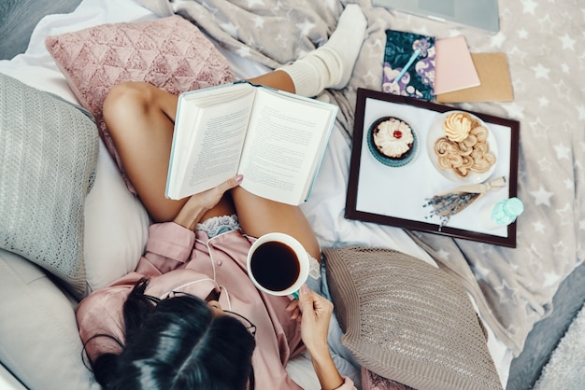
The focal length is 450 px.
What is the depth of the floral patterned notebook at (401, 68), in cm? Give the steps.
Edges: (409, 32), (409, 96)
Physical size across the line of sight ~ 18.2 cm
Apparent size = 96 - 32 = 64 px
Depth = focal length * physical size / apparent size = 450 * 18.2 / 64 = 128.0 cm
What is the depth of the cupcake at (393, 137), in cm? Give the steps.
Edges: (372, 137), (414, 137)
Physical size across the line of sight ~ 10.1 cm
Apparent size = 414 - 372 = 42 px
Depth = focal length * physical size / apparent size = 450 * 10.1 / 42 = 108.2 cm
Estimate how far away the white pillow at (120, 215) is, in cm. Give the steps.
Edges: (100, 140), (100, 288)
Physical size across the line of sight ~ 29.2 cm
Apparent size = 288 - 140 = 148 px
Depth = focal length * physical size / apparent size = 450 * 29.2 / 148 = 88.8 cm
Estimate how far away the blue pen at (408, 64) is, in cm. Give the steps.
Edges: (420, 48), (393, 84)
Physical size across the line of sight ~ 12.3 cm
Apparent size = sqrt((420 - 393)**2 + (84 - 48)**2) = 45 px
Depth = focal length * physical size / apparent size = 450 * 12.3 / 45 = 123.0 cm
